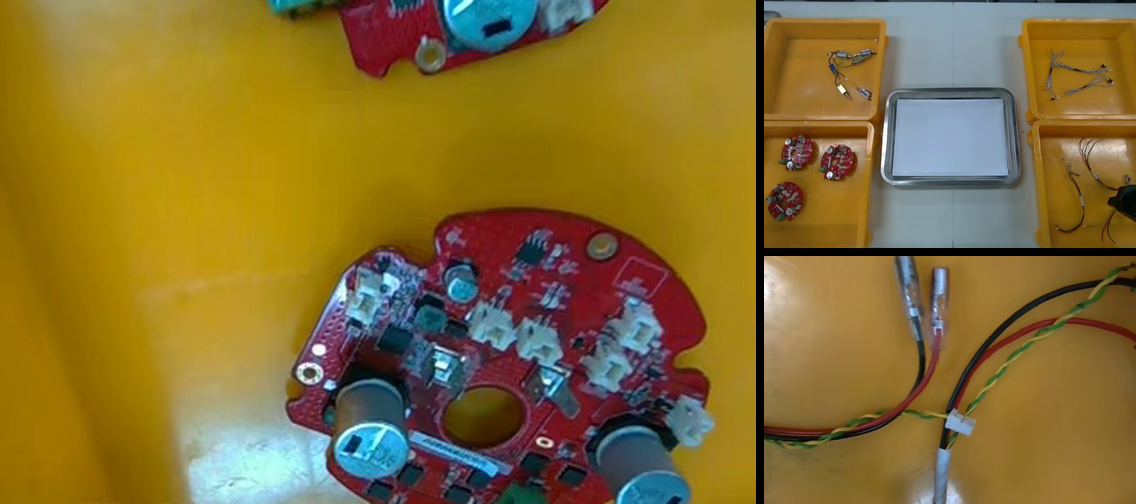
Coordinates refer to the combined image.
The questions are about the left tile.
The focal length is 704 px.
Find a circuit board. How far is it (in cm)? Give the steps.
Pixel: (496, 396)
Edge pixels: (300, 381), (672, 360)
Span in the image = √((672 − 300)² + (381 − 360)²) = 373 px
Physical span ≈ 8.4 cm
Distance = focal length × physical span ÷ span in the image = 704 × 8.4 ÷ 373 = 15.9 cm
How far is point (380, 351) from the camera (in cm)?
15.8
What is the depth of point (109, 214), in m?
0.155
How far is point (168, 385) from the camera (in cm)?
16.7
